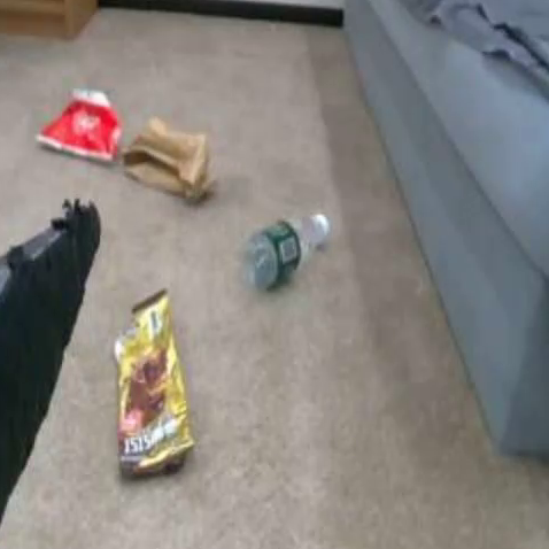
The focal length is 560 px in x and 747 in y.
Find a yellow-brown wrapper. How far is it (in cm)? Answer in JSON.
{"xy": [154, 425], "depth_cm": 59.7}
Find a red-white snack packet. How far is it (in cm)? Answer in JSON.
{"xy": [85, 130], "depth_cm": 105.0}
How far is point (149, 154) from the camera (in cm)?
98.8
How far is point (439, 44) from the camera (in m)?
0.768
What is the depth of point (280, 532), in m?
0.532
